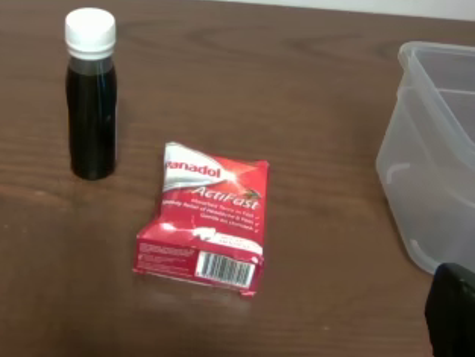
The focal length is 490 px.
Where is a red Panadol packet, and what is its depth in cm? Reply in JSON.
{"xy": [201, 243], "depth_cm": 26.6}
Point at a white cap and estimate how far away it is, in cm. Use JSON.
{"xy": [90, 23], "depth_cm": 28.4}
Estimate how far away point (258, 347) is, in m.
0.255
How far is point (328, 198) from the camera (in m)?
0.349
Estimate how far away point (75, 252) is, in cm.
29.2
